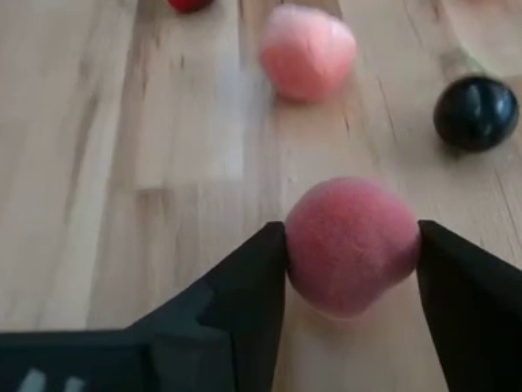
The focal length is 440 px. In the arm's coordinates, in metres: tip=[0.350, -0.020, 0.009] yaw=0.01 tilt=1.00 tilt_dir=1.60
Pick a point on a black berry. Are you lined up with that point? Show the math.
Black berry: at (476, 111)
Where the gripper would land if lowered straight down: (357, 239)
Error right in the picture ≈ 0.038 m
Error up in the picture ≈ 0.041 m
Picture right, in the arm's axes = (cos(yaw), sin(yaw)) = (cos(0.01), sin(0.01)) = (1.000, 0.010)
Picture up, in the arm's axes = (-sin(yaw), cos(yaw)) = (-0.010, 1.000)
Move = error right × picture right + error up × picture up = 0.038 × (1.000, 0.010) + 0.041 × (-0.010, 1.000) = (0.038, 0.041) m
Target = tip + move = (0.350, -0.020) + (0.038, 0.041) = (0.388, 0.021) m
Length of the move = √(0.038² + 0.041²) = 0.056 m
Lined up (within 0.02 m)? 0.056 ≥ 0.02, so no
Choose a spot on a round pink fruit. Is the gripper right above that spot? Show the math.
Round pink fruit: at (350, 243)
Where the gripper would land if lowered straight down: (357, 239)
Error right in the picture ≈ -0.002 m
Error up in the picture ≈ -0.006 m
Picture right, in the arm's axes = (cos(yaw), sin(yaw)) = (cos(0.01), sin(0.01)) = (1.000, 0.010)
Picture up, in the arm's axes = (-sin(yaw), cos(yaw)) = (-0.010, 1.000)
Move = error right × picture right + error up × picture up = -0.002 × (1.000, 0.010) + (-0.006) × (-0.010, 1.000) = (-0.002, -0.006) m
Target = tip + move = (0.350, -0.020) + (-0.002, -0.006) = (0.348, -0.026) m
Length of the move = √((-0.002)² + (-0.006)²) = 0.006 m
Lined up (within 0.02 m)? 0.006 < 0.02, so yes
